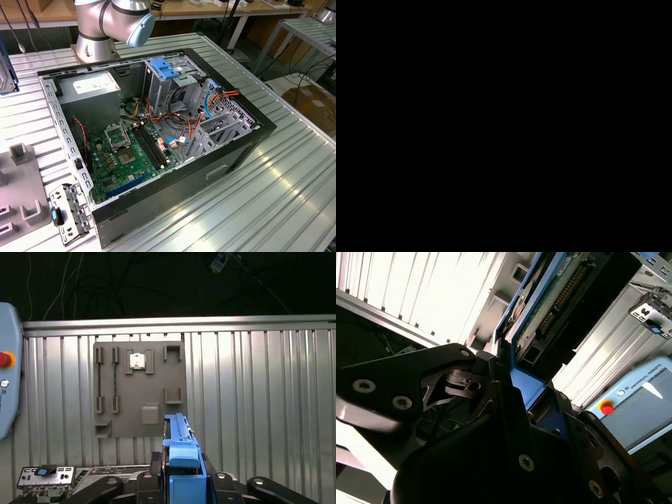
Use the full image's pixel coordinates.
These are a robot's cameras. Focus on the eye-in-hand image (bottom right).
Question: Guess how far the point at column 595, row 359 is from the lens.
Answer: 50.5 cm, roughly.

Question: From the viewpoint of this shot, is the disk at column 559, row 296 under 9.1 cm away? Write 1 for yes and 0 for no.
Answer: 0

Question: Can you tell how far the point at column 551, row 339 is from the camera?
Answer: Maybe 12.4 cm.

